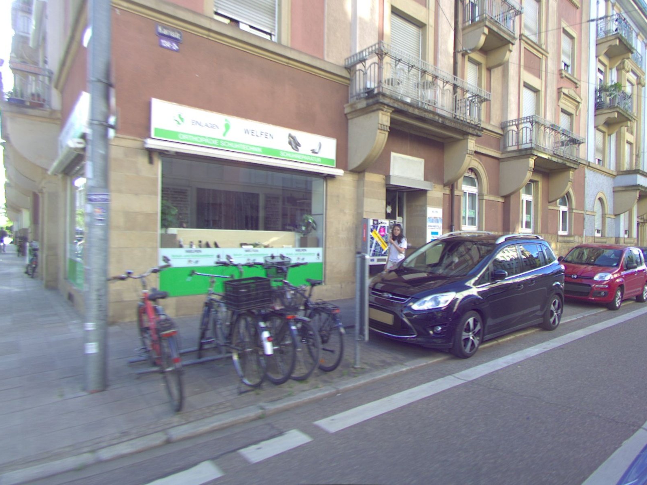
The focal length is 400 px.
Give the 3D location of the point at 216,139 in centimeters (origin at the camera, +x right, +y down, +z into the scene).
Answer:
(-189, -176, 723)

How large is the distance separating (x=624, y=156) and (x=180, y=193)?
22132mm

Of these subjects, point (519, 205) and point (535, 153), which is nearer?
point (535, 153)

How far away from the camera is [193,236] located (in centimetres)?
768

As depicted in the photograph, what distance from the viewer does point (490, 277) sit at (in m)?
5.67

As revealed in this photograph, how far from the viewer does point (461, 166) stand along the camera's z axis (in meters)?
10.7

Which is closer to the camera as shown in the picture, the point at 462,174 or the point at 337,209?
the point at 337,209

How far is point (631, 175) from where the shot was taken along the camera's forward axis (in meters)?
20.1

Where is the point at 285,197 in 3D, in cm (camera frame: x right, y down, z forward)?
(-128, -148, 1371)

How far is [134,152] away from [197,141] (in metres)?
1.01

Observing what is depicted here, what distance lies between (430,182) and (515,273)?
182 inches

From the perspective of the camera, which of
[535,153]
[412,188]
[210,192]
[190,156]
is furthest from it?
[535,153]

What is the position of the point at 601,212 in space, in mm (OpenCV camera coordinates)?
(14235, -1468, 19839)

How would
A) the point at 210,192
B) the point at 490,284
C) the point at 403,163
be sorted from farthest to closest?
the point at 210,192 > the point at 403,163 > the point at 490,284

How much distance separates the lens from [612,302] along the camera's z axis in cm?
925

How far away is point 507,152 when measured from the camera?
43.1 ft

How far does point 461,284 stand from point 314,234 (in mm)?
4197

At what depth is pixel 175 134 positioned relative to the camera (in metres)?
6.80

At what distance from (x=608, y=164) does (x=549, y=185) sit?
7.21 meters

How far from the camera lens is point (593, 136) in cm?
1839

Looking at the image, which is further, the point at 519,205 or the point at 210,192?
the point at 519,205

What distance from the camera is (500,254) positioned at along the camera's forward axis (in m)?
6.79

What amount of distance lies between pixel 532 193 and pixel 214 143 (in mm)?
12451
